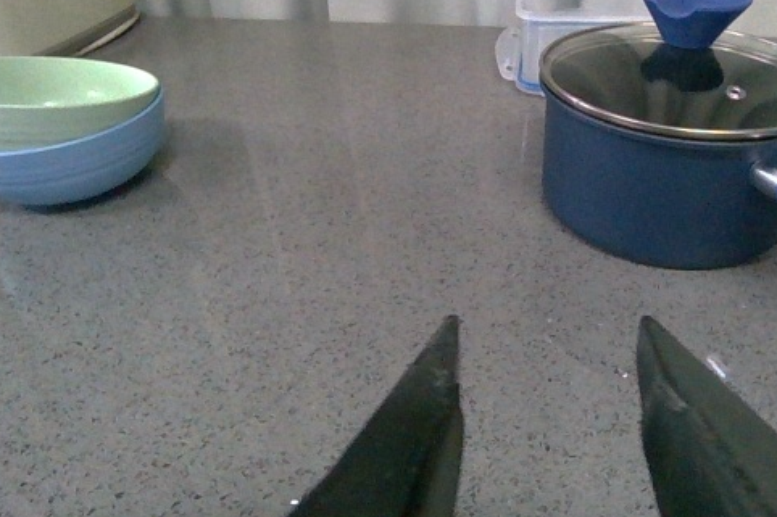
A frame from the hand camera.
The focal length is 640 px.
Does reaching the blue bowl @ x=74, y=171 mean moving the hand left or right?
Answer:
left
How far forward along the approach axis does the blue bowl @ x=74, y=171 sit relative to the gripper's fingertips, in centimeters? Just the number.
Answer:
26.2
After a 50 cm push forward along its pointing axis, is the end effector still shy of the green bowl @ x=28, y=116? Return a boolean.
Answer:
False
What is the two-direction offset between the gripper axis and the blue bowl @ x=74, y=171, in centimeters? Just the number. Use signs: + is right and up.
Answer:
(-25.6, -11.4)
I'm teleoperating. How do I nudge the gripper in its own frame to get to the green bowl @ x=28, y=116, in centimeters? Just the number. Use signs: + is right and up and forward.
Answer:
(-26.8, -7.7, 25.8)
